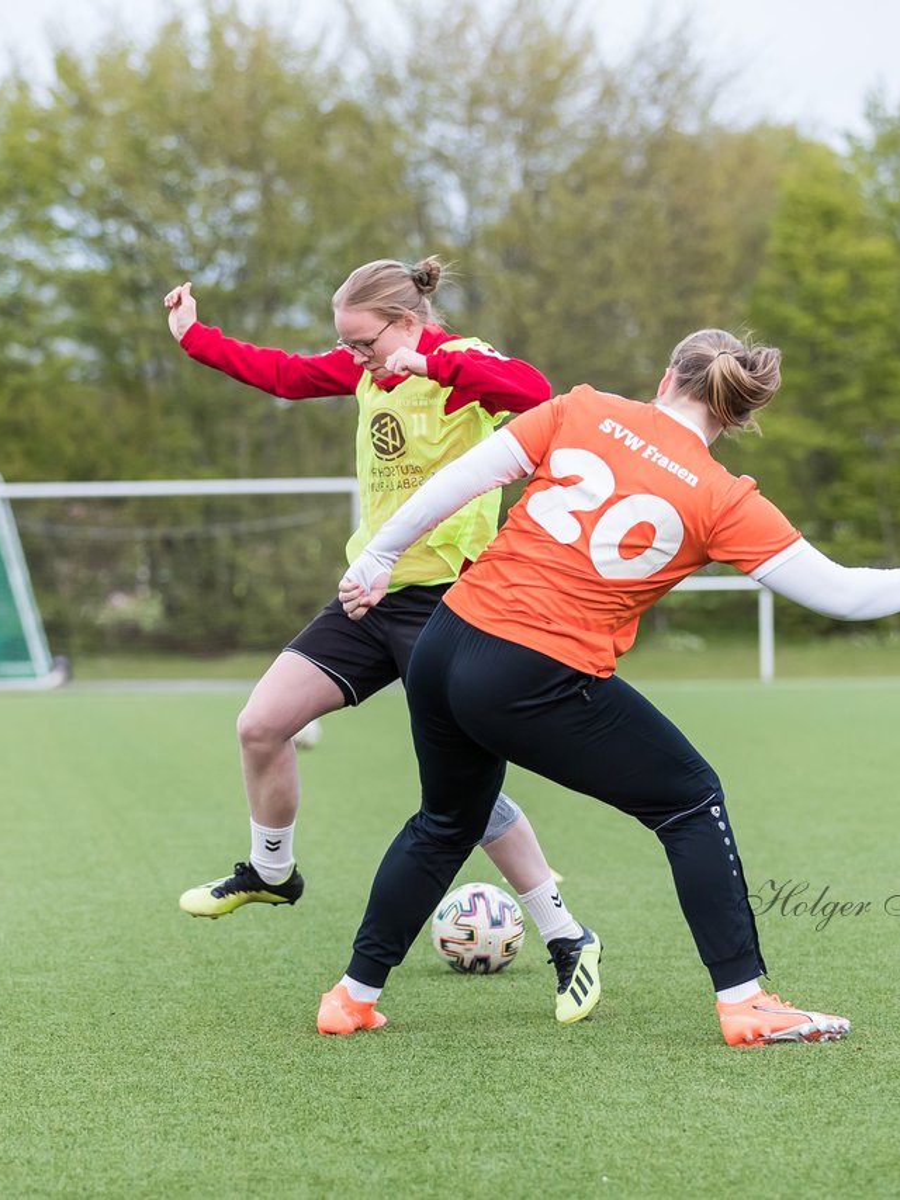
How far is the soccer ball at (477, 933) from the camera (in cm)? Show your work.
Edge pixels: (430, 928), (524, 928)
True size ≈ 25.4 cm
Size in pixels = 524 − 430 = 94 px
Focal length ≈ 3670 px
Distance from the camera = focal length × true size / size in pixels = 3670 × 25.4 / 94 = 991.7 cm
